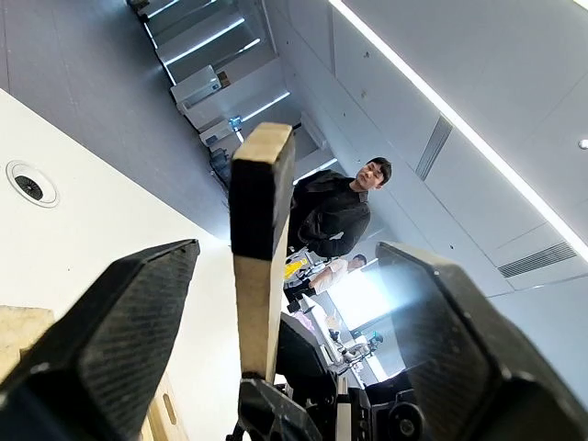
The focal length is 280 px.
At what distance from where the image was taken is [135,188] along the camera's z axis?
526 mm

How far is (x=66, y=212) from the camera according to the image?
331 mm

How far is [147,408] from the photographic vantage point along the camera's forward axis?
0.07 meters

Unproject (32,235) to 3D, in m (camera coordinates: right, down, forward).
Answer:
(-0.257, 0.000, 0.272)

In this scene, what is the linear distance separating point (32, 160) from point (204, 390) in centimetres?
36.8

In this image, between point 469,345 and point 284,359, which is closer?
point 469,345

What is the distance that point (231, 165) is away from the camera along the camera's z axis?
62 millimetres

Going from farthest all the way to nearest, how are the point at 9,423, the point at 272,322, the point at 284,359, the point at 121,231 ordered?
1. the point at 121,231
2. the point at 284,359
3. the point at 272,322
4. the point at 9,423

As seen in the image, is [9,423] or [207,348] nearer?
[9,423]

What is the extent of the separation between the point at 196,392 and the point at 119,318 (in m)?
0.40

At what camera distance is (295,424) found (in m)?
0.11

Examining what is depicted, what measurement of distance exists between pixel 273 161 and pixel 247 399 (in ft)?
0.30

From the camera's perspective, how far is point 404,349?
7.9 cm

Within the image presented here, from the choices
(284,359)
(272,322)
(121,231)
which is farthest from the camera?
(121,231)

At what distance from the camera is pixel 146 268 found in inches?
2.60

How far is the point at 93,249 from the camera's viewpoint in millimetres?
342

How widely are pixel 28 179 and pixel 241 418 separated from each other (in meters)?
0.35

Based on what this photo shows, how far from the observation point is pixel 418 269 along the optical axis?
0.07 metres

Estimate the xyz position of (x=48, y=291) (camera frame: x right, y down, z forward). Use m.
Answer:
(-0.228, 0.052, 0.258)

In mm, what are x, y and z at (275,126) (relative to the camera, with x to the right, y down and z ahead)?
(-5, -29, 73)

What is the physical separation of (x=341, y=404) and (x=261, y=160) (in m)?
0.15

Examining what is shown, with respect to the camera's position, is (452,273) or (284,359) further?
(284,359)
